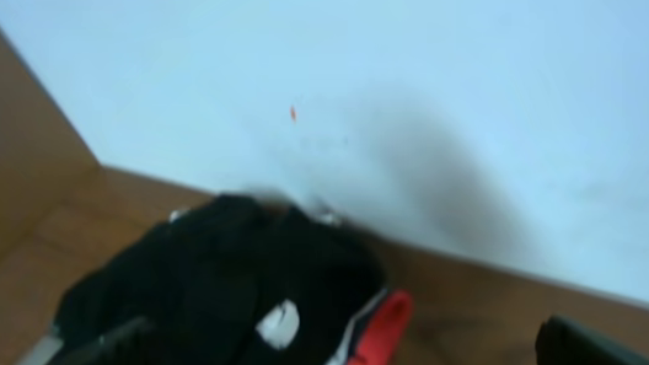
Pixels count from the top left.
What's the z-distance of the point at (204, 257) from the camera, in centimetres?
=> Approximately 30.9 centimetres
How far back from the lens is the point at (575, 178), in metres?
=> Approximately 0.320 metres
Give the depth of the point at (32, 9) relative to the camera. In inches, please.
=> Approximately 17.0 inches
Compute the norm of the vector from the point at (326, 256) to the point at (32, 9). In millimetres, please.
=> Approximately 401 millimetres
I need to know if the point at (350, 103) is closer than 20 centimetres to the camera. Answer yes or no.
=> No
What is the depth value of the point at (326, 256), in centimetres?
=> Approximately 30.6 centimetres
